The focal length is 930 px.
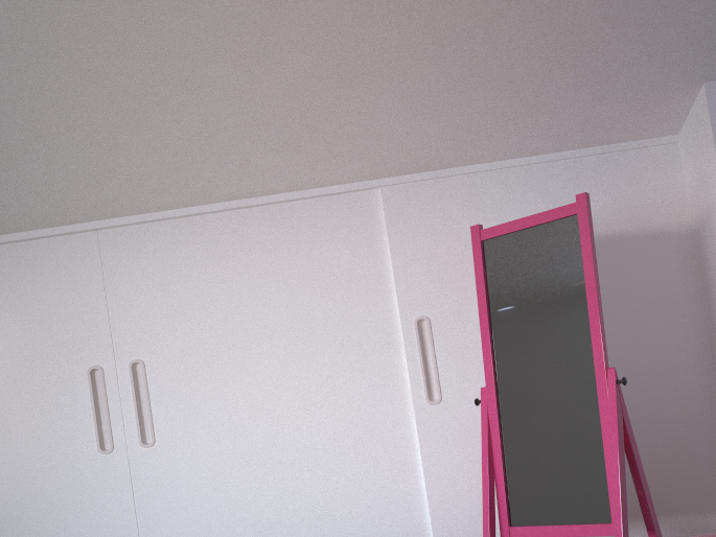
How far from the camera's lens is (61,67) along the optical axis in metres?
2.80

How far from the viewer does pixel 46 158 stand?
10.6 ft

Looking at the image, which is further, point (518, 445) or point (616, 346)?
point (616, 346)

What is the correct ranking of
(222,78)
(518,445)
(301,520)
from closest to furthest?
(222,78)
(518,445)
(301,520)

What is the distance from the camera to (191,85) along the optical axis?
9.70 ft

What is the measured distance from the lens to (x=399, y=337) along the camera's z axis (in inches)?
143

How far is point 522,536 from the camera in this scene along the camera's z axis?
3.13m

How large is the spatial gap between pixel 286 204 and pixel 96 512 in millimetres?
1415

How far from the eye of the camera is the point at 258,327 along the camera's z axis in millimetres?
3658

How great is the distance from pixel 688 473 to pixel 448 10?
1.97 m

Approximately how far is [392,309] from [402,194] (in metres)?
0.45

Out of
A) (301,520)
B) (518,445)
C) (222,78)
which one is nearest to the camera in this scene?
(222,78)

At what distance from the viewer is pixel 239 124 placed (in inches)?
126

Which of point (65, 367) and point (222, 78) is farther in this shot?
point (65, 367)

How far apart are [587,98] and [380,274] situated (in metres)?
1.02

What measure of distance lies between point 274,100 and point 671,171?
1611 mm

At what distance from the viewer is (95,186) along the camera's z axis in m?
3.46

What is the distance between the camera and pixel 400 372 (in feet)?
11.8

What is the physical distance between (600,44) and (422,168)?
2.91 ft

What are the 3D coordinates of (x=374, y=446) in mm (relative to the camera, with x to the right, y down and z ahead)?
(64, 694, 3567)

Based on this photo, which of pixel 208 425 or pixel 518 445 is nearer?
pixel 518 445

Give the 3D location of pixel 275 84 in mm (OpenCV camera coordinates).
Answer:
(-257, -576, 3002)

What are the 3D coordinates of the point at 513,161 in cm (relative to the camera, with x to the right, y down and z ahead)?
(61, -42, 367)
